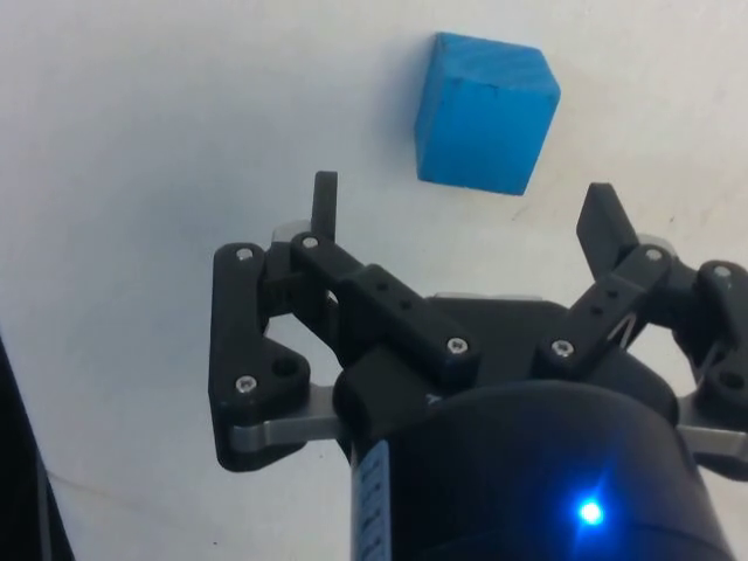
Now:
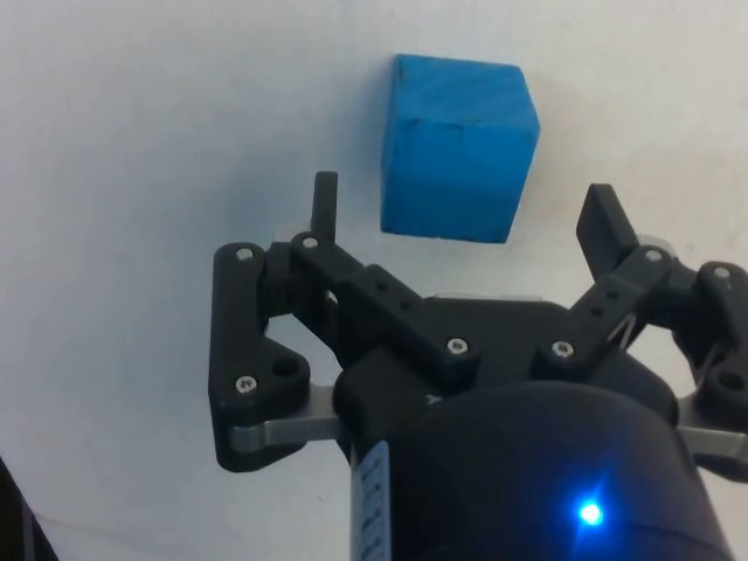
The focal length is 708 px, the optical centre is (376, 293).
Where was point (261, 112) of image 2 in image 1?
[315, 77]
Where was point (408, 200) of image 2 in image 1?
[444, 151]
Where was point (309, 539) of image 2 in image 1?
[306, 502]
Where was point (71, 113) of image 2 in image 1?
[149, 67]
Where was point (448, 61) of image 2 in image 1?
[481, 40]
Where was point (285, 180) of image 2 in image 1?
[328, 141]
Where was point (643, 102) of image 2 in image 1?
[641, 88]
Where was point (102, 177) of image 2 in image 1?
[166, 127]
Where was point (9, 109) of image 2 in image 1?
[94, 59]
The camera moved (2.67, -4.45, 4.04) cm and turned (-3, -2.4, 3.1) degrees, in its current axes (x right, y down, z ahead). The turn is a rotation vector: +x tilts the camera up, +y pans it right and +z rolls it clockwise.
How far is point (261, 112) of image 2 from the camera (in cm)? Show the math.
Match in image 1: (315, 77)
Lens distortion: small
Without the rotation = (315, 77) rotated by (3, 2.4, -3.1) degrees = (331, 39)
Parallax in y = 39 - 112 = -73 px
Pixels from centre = 39 - 293 = -254 px
Depth = (focal length × move down - pixels from centre × move ahead) / parallax = (708 × (-4.45) - (-254) × 4.04) / (-73) = (-3150.6 - (-1026.16)) / (-73) = -2124.44 / (-73) = 29.1 cm
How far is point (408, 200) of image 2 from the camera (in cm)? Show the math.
Match in image 1: (444, 151)
Lens distortion: small
Without the rotation = (444, 151) rotated by (3, 2.4, -3.1) degrees = (466, 107)
Parallax in y = 107 - 200 = -93 px
Pixels from centre = 107 - 293 = -186 px
Depth = (focal length × move down - pixels from centre × move ahead) / parallax = (708 × (-4.45) - (-186) × 4.04) / (-93) = (-3150.6 - (-751.44)) / (-93) = -2399.16 / (-93) = 25.8 cm
